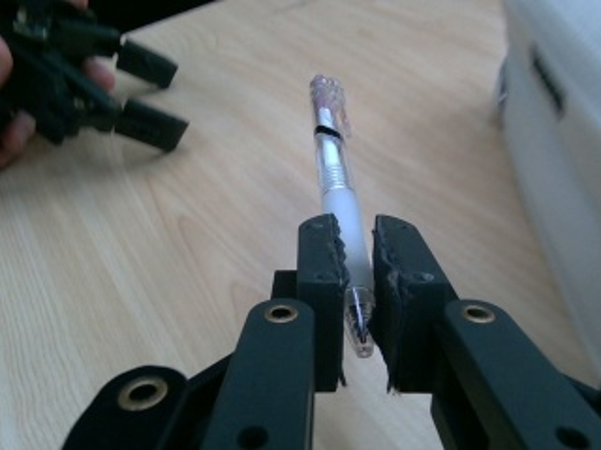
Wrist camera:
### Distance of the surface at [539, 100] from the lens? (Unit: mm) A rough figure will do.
The camera sees the surface at [539, 100] at a depth of 171 mm.

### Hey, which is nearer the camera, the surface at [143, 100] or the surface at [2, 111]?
Of the surface at [143, 100] and the surface at [2, 111], the one in front from the camera's view is the surface at [2, 111].

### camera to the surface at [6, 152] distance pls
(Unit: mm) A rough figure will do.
From the lens, the surface at [6, 152] is about 277 mm away.

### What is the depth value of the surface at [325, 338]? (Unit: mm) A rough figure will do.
The camera is separated from the surface at [325, 338] by 79 mm.

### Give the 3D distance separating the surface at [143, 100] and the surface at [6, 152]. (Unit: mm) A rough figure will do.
In the real scene, the surface at [143, 100] and the surface at [6, 152] are separated by 99 mm, point to point.

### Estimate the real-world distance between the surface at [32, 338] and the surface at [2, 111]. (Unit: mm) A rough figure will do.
The estimated distance from the surface at [2, 111] to the surface at [32, 338] is 148 mm.

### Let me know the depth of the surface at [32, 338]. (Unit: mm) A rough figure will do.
The camera depth at the surface at [32, 338] is 195 mm.

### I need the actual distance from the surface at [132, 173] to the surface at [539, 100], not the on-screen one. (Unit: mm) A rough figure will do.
The vector from the surface at [132, 173] to the surface at [539, 100] has a length of 233 mm.

